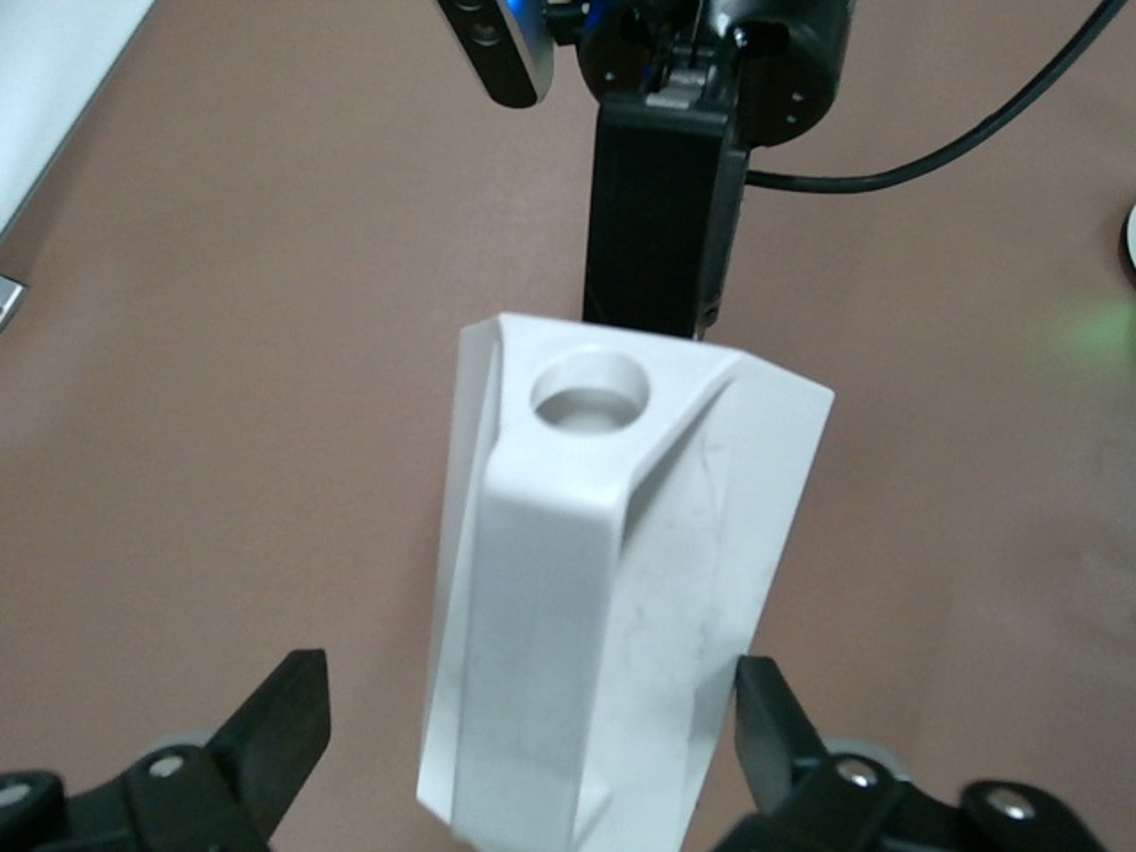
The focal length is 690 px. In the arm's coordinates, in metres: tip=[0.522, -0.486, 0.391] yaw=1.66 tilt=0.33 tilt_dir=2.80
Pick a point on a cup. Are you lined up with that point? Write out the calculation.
Cup: at (602, 622)
Spot straight below the gripper: (530, 693)
Offset right in the picture: about 0.008 m
Offset up in the picture: about 0.019 m
Picture right, in the arm's axes = (cos(yaw), sin(yaw)) = (cos(1.66), sin(1.66)) = (-0.089, 0.996)
Picture up, in the arm's axes = (-sin(yaw), cos(yaw)) = (-0.996, -0.089)
Move = offset right * picture right + offset up * picture up = 0.008 * (-0.089, 0.996) + 0.019 * (-0.996, -0.089) = (-0.020, 0.006) m
Goal = tip + move = (0.522, -0.486) + (-0.020, 0.006) = (0.502, -0.480) m
Distance to move = sqrt((-0.020)^2 + 0.006^2) = 0.021 m
Lined up (within 0.02 m)? 0.021 >= 0.02, so no
